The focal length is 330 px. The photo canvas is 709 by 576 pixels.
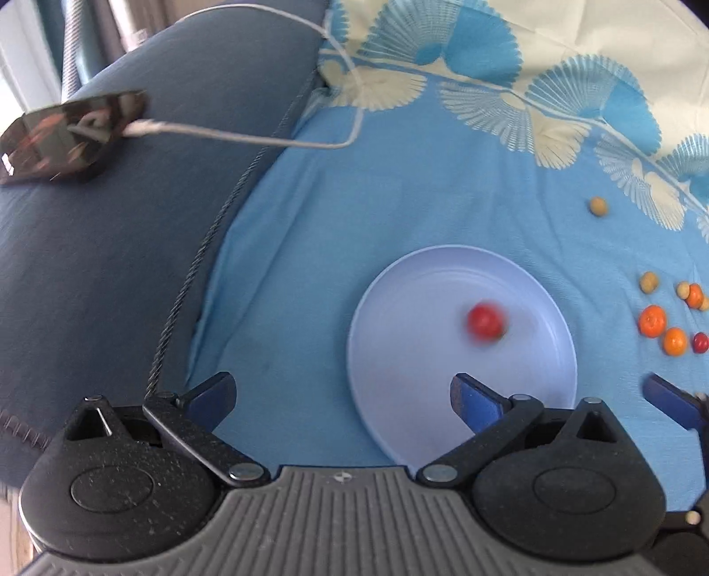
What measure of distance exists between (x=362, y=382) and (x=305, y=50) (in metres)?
0.395

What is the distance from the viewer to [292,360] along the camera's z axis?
0.242m

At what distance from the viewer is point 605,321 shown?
26.8 centimetres

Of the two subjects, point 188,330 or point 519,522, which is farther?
point 188,330

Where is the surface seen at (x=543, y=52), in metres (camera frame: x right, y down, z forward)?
(0.310, -0.384, 0.339)

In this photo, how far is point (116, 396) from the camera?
0.517 ft

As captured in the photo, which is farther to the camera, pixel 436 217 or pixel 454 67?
pixel 454 67

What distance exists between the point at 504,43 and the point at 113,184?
0.543m

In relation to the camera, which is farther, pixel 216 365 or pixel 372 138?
pixel 372 138

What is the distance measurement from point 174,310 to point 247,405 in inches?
3.47

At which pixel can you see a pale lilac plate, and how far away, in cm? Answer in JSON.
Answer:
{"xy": [399, 310], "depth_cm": 25.7}

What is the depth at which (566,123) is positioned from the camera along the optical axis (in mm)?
385

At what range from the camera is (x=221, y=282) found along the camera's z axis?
0.272 m

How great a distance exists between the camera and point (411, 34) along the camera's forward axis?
0.380m

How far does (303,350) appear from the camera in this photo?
0.808 ft

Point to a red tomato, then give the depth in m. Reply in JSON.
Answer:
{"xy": [485, 321], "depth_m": 0.238}

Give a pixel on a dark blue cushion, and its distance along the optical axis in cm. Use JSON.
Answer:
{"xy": [111, 266], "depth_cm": 15.4}

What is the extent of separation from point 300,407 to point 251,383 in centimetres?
4.2

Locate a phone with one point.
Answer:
[67, 133]

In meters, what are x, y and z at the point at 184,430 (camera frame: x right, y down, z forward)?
(-0.041, 0.035, 0.073)

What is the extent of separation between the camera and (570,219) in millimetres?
330
